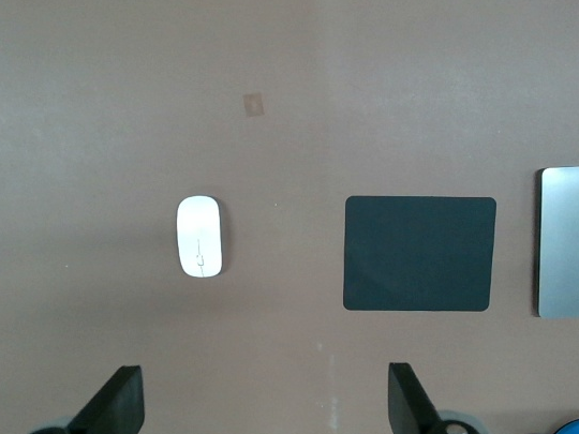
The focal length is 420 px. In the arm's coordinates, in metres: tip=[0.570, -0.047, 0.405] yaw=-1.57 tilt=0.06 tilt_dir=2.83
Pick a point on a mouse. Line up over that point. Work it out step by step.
Mouse: pixel (198, 221)
Spot straight below the gripper: (292, 217)
Error right in the picture ~ -0.124 m
Error up in the picture ~ -0.001 m
Picture right, in the arm's axes = (cos(yaw), sin(yaw)) = (cos(-1.57), sin(-1.57)) = (0.001, -1.000)
Picture up, in the arm's axes = (-sin(yaw), cos(yaw)) = (1.000, 0.001)
Move = error right * picture right + error up * picture up = -0.124 * (0.001, -1.000) + (-0.001) * (1.000, 0.001) = (-0.001, 0.124) m
Target = tip + move = (0.570, -0.047) + (-0.001, 0.124) = (0.569, 0.077) m
Distance to move = sqrt((-0.001)**2 + 0.124**2) = 0.124 m
Lined up to begin with (within 0.02 m)? 0.124 >= 0.02, so no
